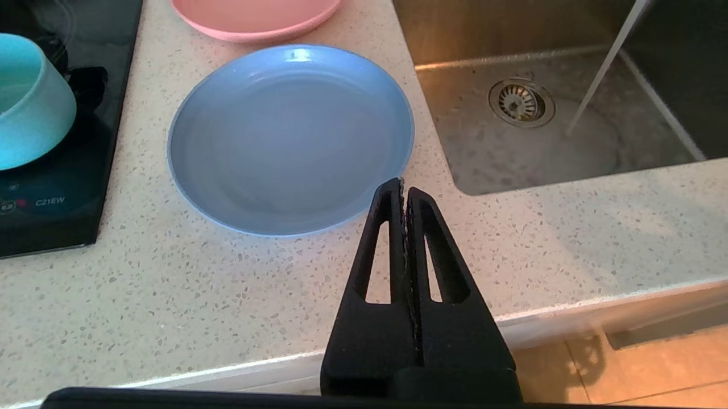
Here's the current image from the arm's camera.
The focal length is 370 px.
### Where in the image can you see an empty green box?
This photo doesn't show any empty green box.

### is there a black cooktop here
Yes or no?
Yes.

### How far into the scene is the spot at (213, 132), counting from the camera? Answer in cm.
31.5 centimetres.

### Is the spot at (199, 286) more than 51 centimetres from where the picture was taken? Yes or no?
No.

### Do you see a teal bowl anywhere? Yes or no?
Yes.

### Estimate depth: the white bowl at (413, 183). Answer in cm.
I'd need a view that shows the white bowl, and this one doesn't.

